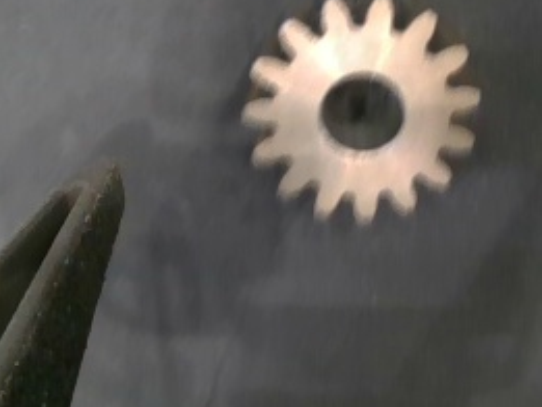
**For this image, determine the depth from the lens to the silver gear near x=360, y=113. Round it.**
about 14 cm

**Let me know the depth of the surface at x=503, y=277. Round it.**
about 16 cm

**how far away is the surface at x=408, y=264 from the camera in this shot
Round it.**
about 16 cm

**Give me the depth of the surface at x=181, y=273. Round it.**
about 17 cm

